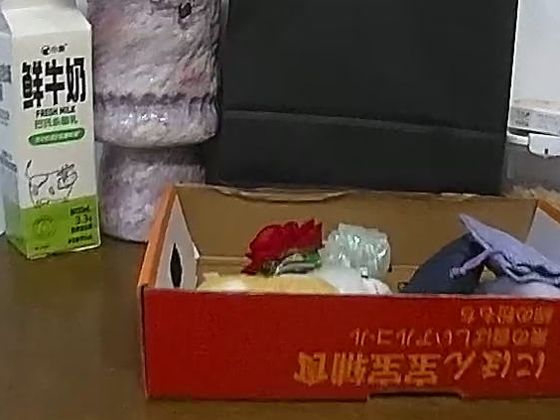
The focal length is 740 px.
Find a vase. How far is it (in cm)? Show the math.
Location: (158, 34)
Opposite edges: (94, 111), (216, 111)
Apparent span = 216 − 94 = 122 px
Real span ≈ 10.7 cm
Distance = focal length × real span / apparent span = 740 × 10.7 / 122 = 64.9 cm
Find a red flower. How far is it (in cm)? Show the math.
Location: (274, 244)
Opposite edges: (248, 257), (321, 227)
Apparent span = √((321 − 248)² + (257 − 227)²) = 79 px
Real span ≈ 5.1 cm
Distance = focal length × real span / apparent span = 740 × 5.1 / 79 = 47.8 cm
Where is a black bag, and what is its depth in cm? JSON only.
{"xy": [367, 48], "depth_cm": 60.9}
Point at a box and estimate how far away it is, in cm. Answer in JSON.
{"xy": [208, 344], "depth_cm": 40.6}
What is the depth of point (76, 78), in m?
0.593
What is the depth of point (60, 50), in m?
0.576
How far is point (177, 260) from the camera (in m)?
0.518
